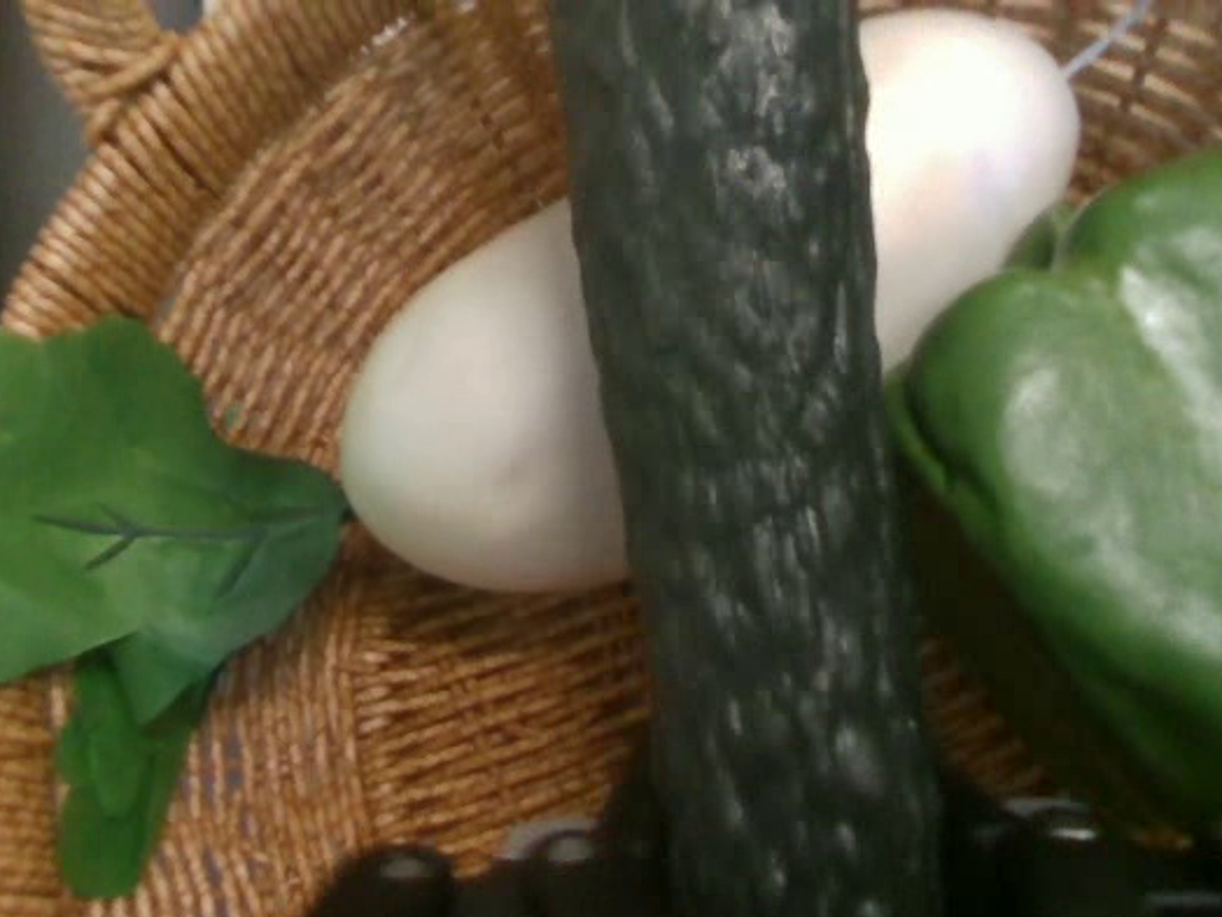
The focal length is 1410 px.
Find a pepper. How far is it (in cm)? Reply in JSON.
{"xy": [1073, 409], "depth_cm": 18.8}
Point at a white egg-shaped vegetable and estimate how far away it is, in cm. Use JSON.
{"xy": [476, 460], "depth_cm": 21.3}
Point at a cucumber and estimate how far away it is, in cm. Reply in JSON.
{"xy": [714, 110], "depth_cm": 13.7}
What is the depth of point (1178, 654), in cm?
18.3
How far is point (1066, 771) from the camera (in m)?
0.222
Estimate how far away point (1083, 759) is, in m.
0.213
